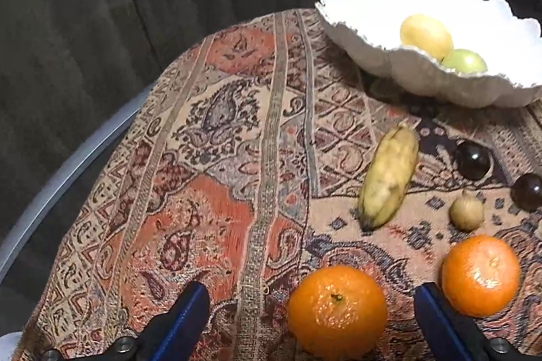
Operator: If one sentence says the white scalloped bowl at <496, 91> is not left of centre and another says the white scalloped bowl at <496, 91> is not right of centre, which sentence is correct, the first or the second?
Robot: the first
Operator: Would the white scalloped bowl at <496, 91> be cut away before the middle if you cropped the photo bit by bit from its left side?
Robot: no
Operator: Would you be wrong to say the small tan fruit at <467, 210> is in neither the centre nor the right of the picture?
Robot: yes
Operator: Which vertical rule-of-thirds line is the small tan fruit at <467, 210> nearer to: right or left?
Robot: right
